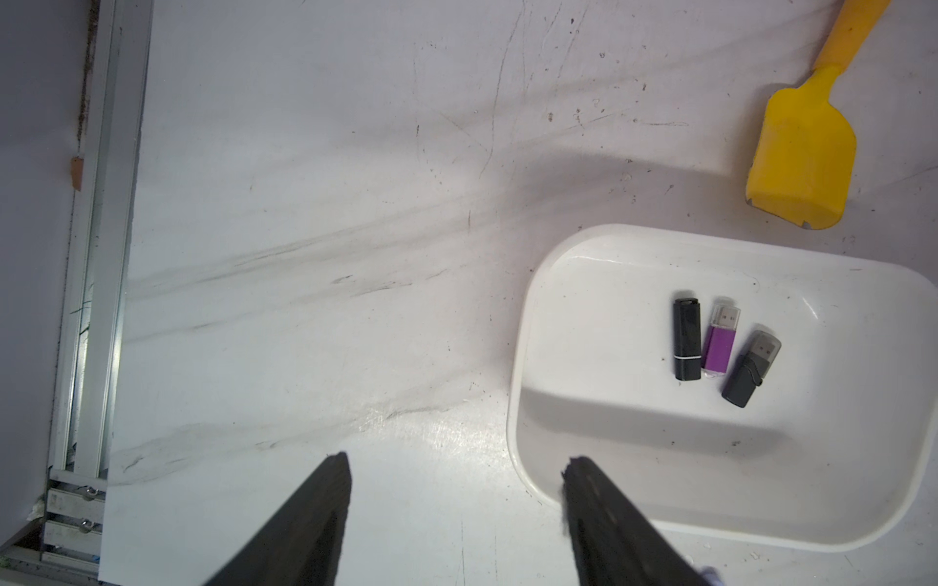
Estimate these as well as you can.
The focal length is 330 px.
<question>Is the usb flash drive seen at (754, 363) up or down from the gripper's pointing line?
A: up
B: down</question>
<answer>B</answer>
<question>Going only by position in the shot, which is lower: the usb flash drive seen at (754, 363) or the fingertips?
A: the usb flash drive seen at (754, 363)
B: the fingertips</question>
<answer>B</answer>
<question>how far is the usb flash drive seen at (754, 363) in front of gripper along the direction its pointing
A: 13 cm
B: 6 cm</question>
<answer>A</answer>
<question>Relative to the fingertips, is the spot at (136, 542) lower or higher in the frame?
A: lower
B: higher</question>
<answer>A</answer>
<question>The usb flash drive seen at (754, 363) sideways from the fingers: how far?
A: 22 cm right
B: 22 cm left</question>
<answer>A</answer>
